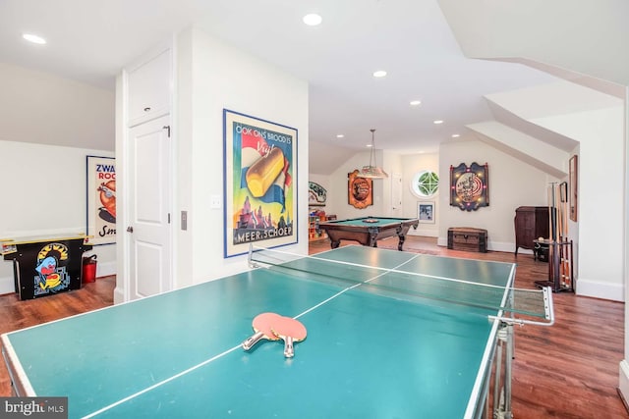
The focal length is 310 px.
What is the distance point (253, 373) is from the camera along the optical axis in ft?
2.72

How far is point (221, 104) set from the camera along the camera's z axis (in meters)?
2.53

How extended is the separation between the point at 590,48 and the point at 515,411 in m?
2.10

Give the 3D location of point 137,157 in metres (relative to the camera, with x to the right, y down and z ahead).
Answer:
(-1.71, -0.50, 2.96)

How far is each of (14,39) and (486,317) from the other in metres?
3.80

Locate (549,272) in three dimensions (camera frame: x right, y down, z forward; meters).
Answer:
(3.28, 0.88, 4.29)

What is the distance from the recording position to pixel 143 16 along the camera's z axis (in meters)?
2.19

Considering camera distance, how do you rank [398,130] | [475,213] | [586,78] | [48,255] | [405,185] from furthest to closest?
[405,185]
[475,213]
[398,130]
[48,255]
[586,78]

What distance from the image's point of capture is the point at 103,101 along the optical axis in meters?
3.83

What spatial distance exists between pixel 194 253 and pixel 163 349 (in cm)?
149

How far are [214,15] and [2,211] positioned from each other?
3836 millimetres

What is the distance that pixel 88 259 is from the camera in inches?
173

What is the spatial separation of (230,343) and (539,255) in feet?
21.7

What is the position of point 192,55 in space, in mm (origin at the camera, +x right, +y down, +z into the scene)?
(-937, -1181, 2352)

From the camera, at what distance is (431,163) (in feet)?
30.7

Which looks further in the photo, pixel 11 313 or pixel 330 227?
pixel 330 227

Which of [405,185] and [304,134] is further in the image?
[405,185]

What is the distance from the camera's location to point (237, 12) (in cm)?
216

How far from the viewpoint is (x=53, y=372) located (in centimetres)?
81

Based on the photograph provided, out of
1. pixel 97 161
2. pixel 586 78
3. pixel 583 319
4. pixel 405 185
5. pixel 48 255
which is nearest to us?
pixel 586 78

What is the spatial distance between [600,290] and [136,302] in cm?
482

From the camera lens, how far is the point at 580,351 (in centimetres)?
244

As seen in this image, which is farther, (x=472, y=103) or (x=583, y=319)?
(x=472, y=103)
